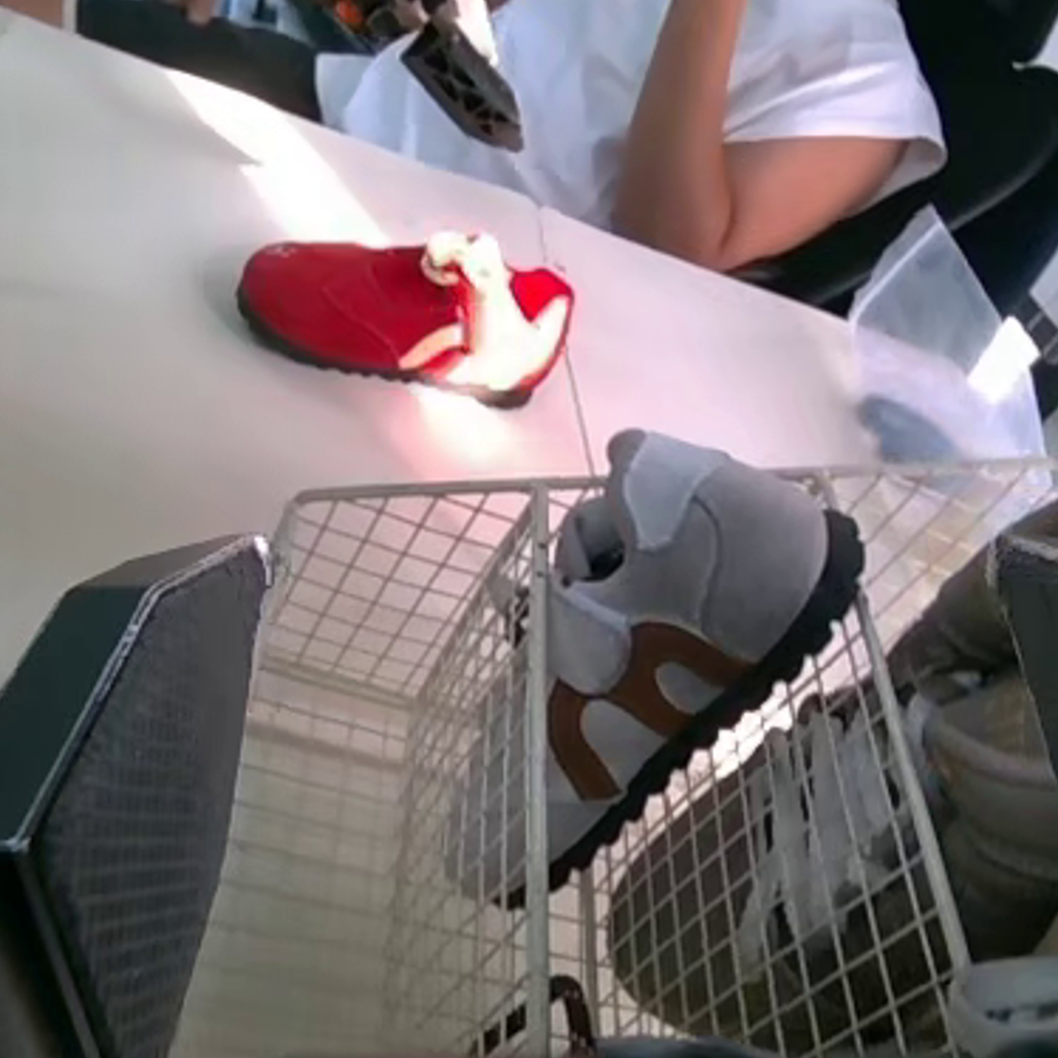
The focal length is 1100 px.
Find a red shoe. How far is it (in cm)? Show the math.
Location: (442, 318)
Edges: (247, 267), (565, 336)
Span in the image = √((565 − 247)² + (336 − 267)²) = 325 px
Real span ≈ 15.3 cm
Depth = focal length × real span / span in the image = 1100 × 15.3 / 325 = 51.8 cm
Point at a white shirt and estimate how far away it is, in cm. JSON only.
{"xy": [827, 66], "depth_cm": 94.4}
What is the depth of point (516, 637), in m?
0.30
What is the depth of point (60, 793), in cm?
6.2
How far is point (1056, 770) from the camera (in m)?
0.09
